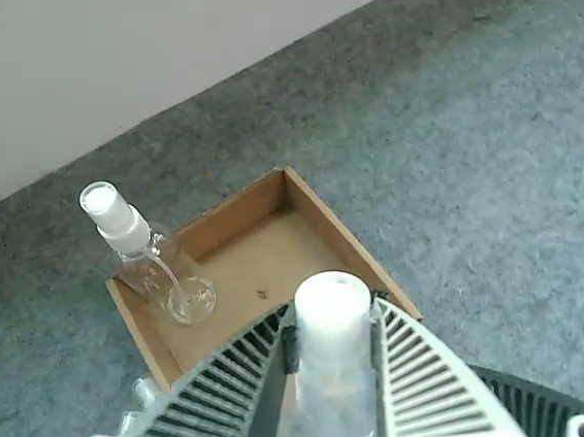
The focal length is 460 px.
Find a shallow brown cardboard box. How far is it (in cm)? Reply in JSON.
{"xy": [335, 231], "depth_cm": 32.2}
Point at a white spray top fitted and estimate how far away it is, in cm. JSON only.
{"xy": [146, 253], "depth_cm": 26.2}
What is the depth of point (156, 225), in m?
0.276
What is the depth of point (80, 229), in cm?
39.2
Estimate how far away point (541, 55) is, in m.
0.429
